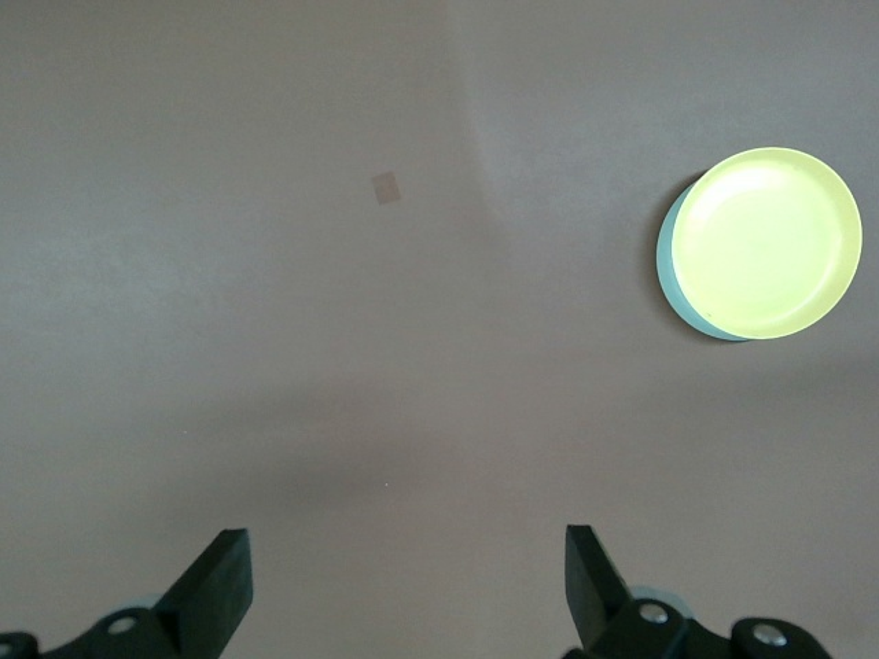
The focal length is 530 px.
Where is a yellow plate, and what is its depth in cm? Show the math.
Location: (765, 243)
Edges: (702, 177), (820, 319)
Span in the image = sqrt((820 - 702)^2 + (319 - 177)^2) = 185 px
Real span ≈ 18.6 cm
Depth = focal length * real span / span in the image = 530 * 18.6 / 185 = 53.3 cm
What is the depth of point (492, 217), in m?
0.548
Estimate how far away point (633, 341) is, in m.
0.562
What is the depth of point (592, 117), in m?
0.534
